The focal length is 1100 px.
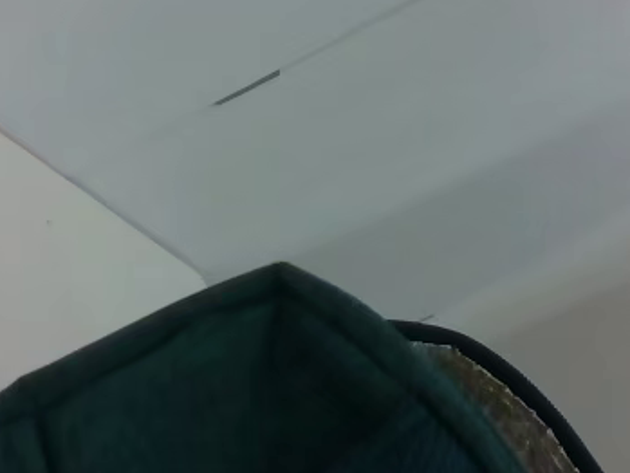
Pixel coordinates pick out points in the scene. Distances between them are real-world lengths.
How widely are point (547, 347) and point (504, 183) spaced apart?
616 mm

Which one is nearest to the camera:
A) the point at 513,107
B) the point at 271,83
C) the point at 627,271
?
the point at 271,83

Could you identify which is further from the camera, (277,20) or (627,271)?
(627,271)

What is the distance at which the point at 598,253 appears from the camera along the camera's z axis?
133.4 centimetres

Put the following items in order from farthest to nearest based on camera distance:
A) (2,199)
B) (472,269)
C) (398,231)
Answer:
1. (472,269)
2. (398,231)
3. (2,199)

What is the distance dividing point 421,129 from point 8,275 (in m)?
0.368

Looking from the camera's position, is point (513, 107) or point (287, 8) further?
point (513, 107)

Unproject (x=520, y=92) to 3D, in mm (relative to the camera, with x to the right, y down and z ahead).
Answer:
(148, -104, 804)

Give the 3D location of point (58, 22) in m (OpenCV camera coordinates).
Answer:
(-0.120, -0.101, 0.513)

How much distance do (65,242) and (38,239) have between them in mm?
39

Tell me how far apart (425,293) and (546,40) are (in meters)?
0.498

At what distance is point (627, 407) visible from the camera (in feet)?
4.904

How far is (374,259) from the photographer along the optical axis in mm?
1031

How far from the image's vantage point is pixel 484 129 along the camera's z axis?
0.840 metres

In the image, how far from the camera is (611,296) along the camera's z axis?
1536 millimetres

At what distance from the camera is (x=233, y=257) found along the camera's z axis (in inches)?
34.89

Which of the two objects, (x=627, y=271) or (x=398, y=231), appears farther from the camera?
(x=627, y=271)

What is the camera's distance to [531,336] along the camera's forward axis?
1.543m

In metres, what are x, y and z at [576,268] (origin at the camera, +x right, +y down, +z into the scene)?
(0.319, 0.039, 1.360)

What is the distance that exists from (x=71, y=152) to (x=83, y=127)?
2.8cm

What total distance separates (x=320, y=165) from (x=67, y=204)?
21.1cm

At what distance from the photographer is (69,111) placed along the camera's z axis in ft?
1.929

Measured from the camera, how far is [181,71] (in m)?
0.594
